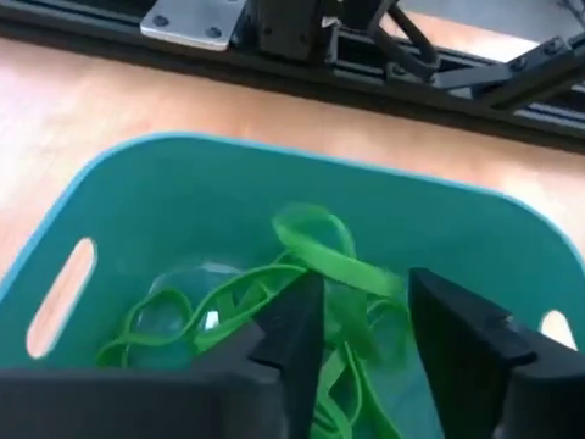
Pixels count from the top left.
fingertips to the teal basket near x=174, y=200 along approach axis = 4 centimetres
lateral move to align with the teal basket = left: 6 centimetres
